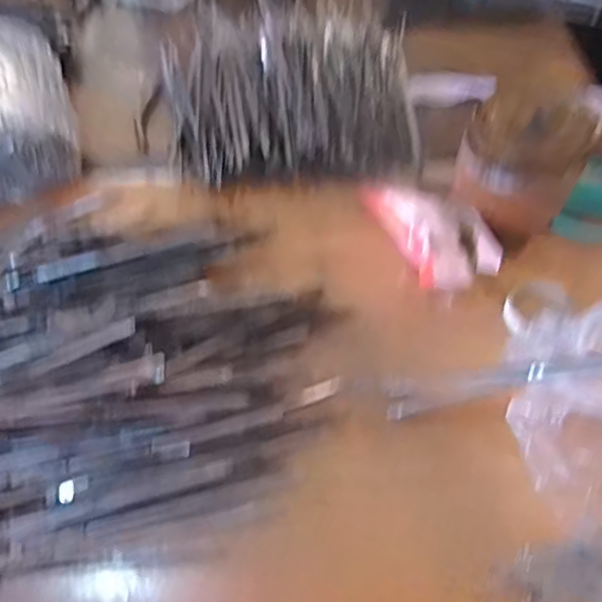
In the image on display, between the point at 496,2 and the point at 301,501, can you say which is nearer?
the point at 301,501

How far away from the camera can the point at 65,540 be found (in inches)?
13.08

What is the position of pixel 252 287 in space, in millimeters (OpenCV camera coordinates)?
(-39, -9, 450)

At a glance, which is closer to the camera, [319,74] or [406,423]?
[406,423]

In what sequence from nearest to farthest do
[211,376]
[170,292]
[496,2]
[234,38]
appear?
1. [211,376]
2. [170,292]
3. [234,38]
4. [496,2]

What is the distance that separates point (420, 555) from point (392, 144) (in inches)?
14.19

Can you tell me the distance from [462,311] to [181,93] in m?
0.337

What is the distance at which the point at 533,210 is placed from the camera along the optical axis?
18.23 inches

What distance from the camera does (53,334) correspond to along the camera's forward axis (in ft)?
1.240

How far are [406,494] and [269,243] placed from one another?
0.232m

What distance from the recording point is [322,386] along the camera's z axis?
1.342ft

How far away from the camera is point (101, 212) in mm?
505

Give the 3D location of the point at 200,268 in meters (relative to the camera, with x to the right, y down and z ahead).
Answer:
(-0.080, -0.025, 0.452)

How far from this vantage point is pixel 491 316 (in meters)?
0.464

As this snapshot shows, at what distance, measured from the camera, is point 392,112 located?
57.5 centimetres

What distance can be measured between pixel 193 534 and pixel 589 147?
1.224ft

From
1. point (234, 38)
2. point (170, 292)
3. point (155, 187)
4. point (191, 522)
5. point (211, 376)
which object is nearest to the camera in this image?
point (191, 522)

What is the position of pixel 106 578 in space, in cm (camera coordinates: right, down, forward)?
(-11.9, 17.0, 32.6)

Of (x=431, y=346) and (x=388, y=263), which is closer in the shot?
(x=431, y=346)

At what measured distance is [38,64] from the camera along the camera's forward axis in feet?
1.792

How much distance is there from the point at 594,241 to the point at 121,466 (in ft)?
1.397

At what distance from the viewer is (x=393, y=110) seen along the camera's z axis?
1.889 ft

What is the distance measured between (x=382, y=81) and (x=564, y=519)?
1.409 feet
